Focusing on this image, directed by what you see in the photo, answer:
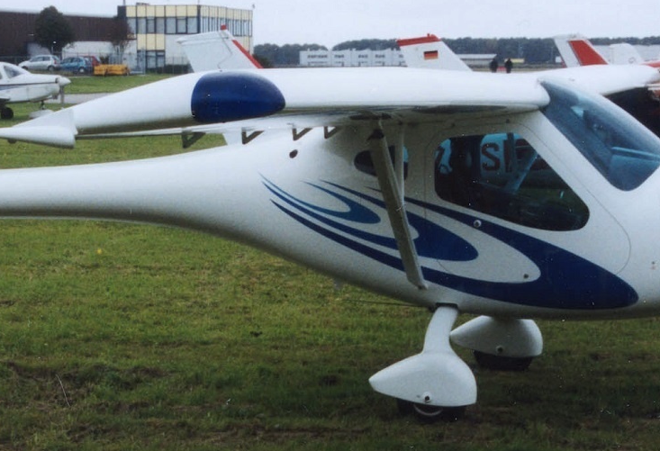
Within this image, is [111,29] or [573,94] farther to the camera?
[111,29]

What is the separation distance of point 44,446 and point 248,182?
207 cm

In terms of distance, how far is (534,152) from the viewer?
6.55m

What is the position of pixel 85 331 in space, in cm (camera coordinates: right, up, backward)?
(-193, -84, -870)

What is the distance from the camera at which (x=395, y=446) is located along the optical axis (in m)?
6.29

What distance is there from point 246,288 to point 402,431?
420cm

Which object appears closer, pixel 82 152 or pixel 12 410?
pixel 12 410

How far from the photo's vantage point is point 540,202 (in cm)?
653

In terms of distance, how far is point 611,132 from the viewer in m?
6.67

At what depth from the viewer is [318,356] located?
8.17 metres

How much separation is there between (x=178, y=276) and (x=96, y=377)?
11.5 feet

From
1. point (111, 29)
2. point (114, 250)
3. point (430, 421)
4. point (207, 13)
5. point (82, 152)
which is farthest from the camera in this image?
point (111, 29)

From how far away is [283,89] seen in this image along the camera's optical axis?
17.1 ft

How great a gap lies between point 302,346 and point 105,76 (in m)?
54.4

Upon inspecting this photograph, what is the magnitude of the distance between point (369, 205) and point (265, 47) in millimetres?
32236

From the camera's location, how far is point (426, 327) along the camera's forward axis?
29.9 ft

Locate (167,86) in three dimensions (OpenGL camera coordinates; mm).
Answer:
(-709, 607, -4833)

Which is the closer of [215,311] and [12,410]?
[12,410]

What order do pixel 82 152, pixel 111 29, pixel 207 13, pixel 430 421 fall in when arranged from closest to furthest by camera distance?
pixel 430 421 → pixel 82 152 → pixel 207 13 → pixel 111 29

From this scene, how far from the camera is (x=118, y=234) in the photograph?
43.7 ft

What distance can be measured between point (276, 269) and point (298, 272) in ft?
0.78

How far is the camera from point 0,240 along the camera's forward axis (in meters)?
12.7

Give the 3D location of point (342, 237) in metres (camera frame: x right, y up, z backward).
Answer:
(0.08, -0.07, -6.95)
